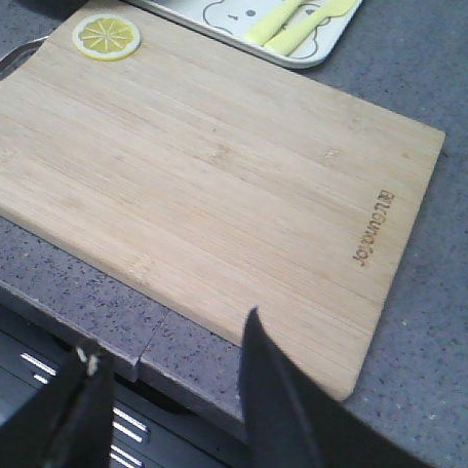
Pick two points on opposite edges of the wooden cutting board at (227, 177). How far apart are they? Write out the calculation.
Real size ≈ 32.0 cm
Edge pixels: (21, 67), (395, 268)
Apparent size = √((395 - 21)² + (268 - 67)²) = 425 px
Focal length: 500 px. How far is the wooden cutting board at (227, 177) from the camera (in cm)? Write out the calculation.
Depth = focal length × real size / apparent size = 500 × 32.0 / 425 = 37.6 cm
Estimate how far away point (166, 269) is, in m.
0.324
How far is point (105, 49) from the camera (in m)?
0.429
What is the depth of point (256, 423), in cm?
9.5
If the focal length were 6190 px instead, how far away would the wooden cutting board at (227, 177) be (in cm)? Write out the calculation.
Depth = focal length × real size / apparent size = 6190 × 32.0 / 425 = 466.1 cm
